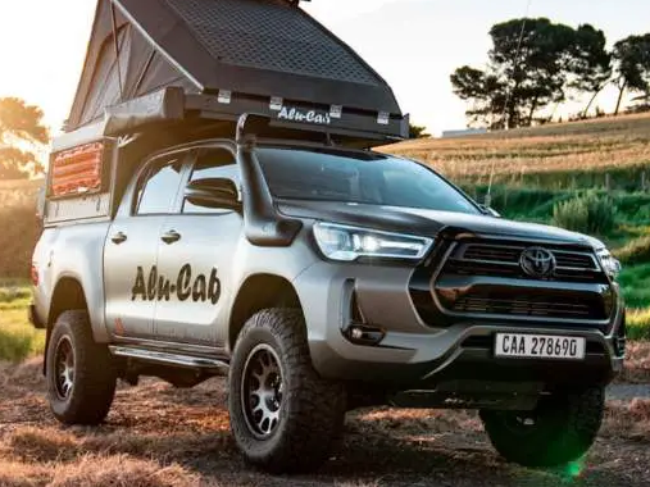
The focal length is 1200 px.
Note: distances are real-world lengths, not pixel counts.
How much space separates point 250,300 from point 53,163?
4090 mm

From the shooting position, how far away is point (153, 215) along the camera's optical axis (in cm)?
876

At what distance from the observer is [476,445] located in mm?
8873

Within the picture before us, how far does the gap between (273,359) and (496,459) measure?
6.68 feet

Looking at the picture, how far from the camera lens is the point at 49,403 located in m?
9.99

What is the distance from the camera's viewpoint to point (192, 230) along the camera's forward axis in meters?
8.10

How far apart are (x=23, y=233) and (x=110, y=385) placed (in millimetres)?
32330

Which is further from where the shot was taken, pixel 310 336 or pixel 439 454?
pixel 439 454

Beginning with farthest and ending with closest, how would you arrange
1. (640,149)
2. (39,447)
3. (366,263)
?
(640,149) > (39,447) > (366,263)

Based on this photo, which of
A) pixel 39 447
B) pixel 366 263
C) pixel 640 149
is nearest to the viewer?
pixel 366 263

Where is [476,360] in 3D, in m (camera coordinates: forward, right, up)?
(6.57, 0.83, -0.64)

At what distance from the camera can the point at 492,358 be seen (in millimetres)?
6593

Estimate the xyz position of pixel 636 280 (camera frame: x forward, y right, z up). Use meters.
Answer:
(23.16, 5.98, -0.70)

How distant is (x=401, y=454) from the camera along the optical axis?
8.19m

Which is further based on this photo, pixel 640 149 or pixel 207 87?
pixel 640 149

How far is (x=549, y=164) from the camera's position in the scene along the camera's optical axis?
156 feet

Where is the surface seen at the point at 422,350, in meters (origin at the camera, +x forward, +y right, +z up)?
(6.51, 0.53, -0.58)

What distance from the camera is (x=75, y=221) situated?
10.2 m

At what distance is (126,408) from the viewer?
11148mm

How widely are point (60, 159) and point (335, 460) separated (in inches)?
171

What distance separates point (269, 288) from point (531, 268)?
1601 millimetres

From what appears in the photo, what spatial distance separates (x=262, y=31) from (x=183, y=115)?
1.49 m

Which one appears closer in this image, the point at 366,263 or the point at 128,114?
the point at 366,263
